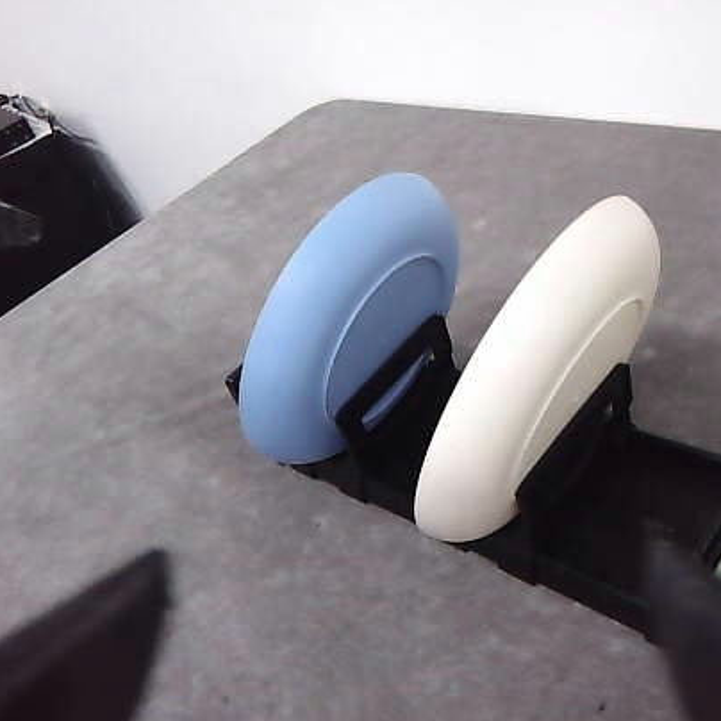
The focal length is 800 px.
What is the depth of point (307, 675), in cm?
44.4
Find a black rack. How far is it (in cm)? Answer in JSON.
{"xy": [613, 488], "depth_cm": 47.2}
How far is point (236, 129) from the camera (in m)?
1.302
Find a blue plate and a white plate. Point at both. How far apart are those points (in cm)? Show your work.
Blue plate: pixel (370, 273), depth ~ 43.8 cm
White plate: pixel (573, 318), depth ~ 35.1 cm
Gap in the image plane ~ 9.8 cm
Depth gap = 43.8 - 35.1 = 8.7 cm
Distance = sqrt(gap in the image plane**2 + depth gap**2) = sqrt(9.8**2 + 8.7**2) = 13.1 cm
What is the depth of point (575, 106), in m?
0.843
